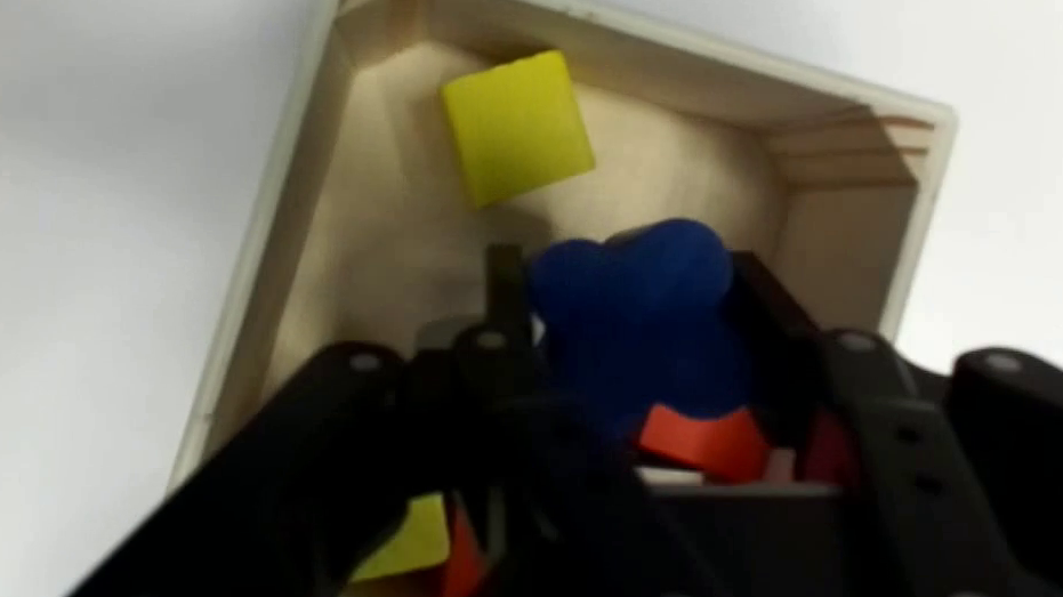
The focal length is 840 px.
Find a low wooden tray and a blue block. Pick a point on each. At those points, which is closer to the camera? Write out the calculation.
Low wooden tray: pixel (643, 26), depth ≈ 17.0 cm
Blue block: pixel (643, 329), depth ≈ 14.5 cm
Compare the depths: 14.5 < 17.0
Closer to the camera: blue block
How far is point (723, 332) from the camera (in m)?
0.15
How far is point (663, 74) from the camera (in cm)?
19.4
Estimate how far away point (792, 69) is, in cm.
16.8
